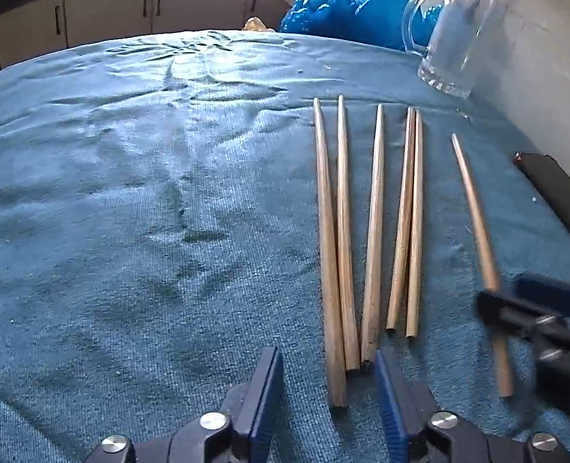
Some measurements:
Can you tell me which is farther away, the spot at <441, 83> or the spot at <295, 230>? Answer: The spot at <441, 83>
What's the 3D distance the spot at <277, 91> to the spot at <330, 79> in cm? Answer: Approximately 7.3 cm
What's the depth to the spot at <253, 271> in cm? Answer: Approximately 15.6 cm
